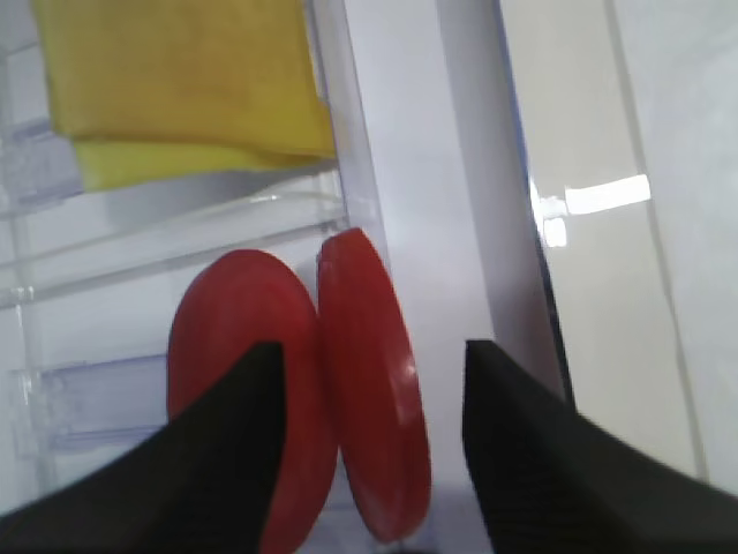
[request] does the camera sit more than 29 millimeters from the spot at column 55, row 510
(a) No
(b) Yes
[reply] (b) Yes
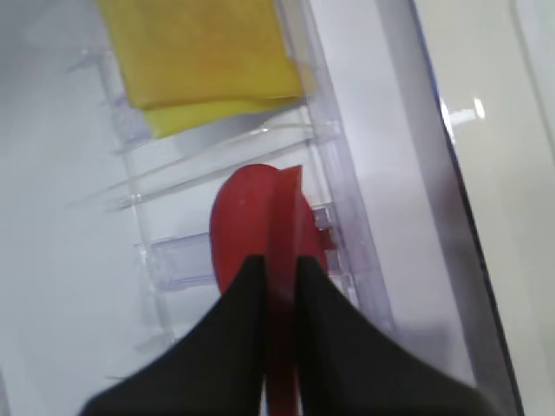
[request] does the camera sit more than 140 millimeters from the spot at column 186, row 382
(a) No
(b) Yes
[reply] (a) No
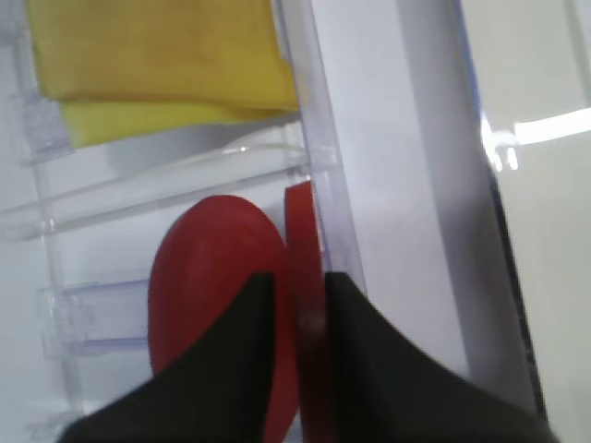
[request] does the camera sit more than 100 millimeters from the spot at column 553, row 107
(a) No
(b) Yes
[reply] (b) Yes
